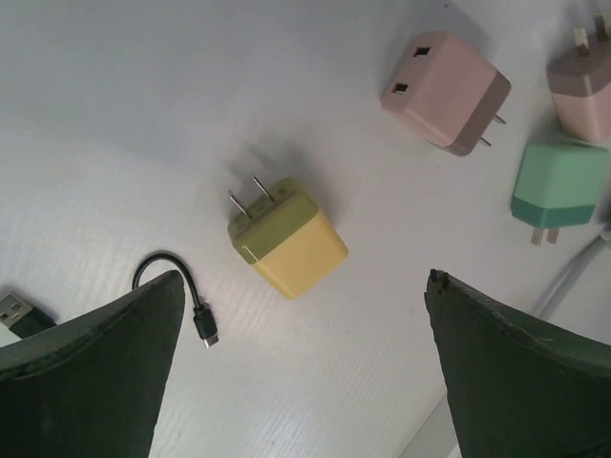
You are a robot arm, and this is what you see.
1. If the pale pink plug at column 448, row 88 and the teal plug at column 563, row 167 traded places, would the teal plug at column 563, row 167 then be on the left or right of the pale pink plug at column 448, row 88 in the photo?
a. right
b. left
b
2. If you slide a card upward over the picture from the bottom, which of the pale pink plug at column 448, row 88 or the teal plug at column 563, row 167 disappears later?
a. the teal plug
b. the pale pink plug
b
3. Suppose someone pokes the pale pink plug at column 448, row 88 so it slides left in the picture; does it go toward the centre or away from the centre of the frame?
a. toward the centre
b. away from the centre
a
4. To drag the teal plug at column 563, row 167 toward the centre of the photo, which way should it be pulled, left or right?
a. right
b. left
b
